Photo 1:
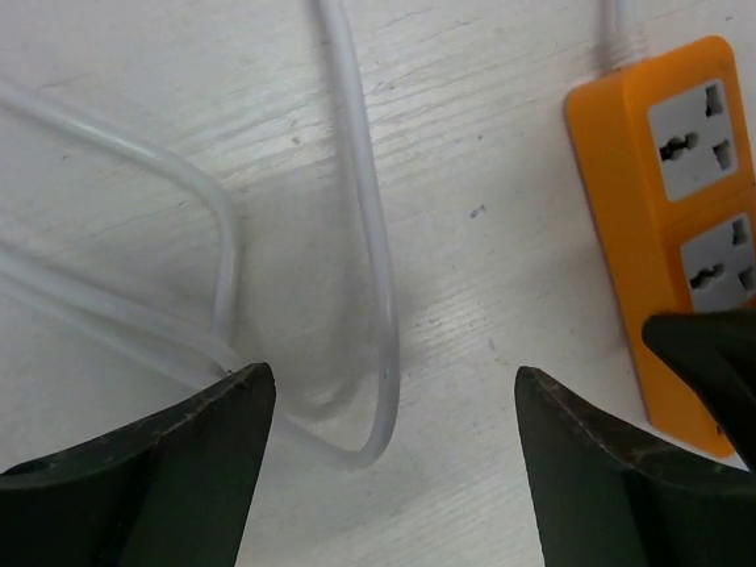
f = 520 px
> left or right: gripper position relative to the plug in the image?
left
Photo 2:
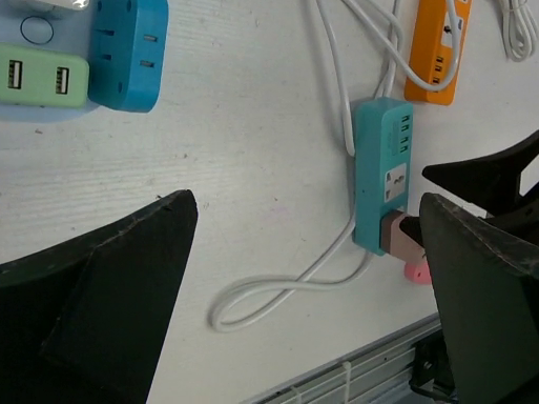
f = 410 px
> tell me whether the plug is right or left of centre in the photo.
left
